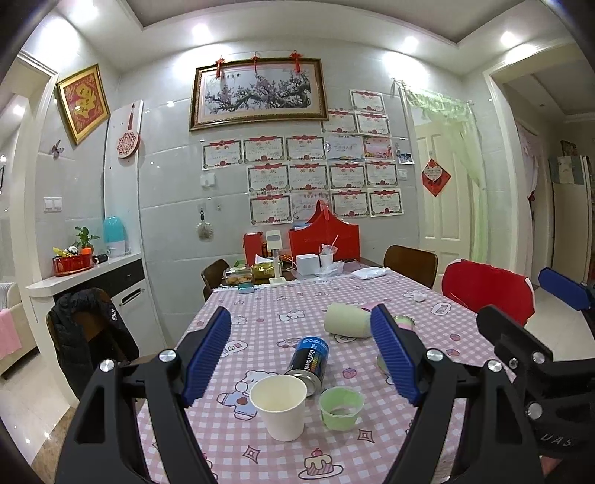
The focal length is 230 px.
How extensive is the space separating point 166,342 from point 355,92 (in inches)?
95.76

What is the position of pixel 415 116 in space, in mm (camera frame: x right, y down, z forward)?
(997, -1143, 1553)

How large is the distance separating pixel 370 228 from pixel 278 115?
3.341 feet

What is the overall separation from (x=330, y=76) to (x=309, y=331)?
5.740 feet

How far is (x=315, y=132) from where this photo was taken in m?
1.433

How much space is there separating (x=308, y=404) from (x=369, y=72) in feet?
6.880

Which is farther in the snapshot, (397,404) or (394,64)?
(394,64)

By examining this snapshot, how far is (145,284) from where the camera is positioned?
136.0cm

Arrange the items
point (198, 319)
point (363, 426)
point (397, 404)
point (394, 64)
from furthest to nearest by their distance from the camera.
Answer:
point (394, 64) → point (198, 319) → point (397, 404) → point (363, 426)

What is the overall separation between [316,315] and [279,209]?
0.953 m

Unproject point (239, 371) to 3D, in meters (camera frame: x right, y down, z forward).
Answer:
(-0.123, 0.249, 0.411)

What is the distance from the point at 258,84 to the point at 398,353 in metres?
1.766

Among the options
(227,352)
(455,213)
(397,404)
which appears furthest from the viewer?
(455,213)

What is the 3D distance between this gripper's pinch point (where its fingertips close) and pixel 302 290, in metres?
0.778

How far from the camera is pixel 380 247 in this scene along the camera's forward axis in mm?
1598

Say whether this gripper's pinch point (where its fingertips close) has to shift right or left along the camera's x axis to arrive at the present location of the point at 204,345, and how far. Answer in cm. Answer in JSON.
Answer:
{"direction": "left", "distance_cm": 3.9}

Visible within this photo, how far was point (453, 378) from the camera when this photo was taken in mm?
57

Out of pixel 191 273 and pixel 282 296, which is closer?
pixel 282 296

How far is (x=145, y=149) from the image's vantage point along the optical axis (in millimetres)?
1280

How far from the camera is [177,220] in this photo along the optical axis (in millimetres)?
1390

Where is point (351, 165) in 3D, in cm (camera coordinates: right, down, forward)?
(36.2, -57.8, 149.6)

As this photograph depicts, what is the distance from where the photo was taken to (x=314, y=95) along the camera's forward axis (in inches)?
54.20

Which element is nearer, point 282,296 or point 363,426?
point 363,426

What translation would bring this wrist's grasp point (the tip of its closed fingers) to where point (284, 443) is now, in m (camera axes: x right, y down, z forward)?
(-0.021, 0.235, 0.101)

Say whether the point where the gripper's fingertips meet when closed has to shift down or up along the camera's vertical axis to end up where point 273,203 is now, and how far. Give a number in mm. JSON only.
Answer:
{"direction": "up", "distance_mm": 328}

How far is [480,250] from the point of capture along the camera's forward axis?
5.841 ft

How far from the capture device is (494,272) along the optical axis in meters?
0.601
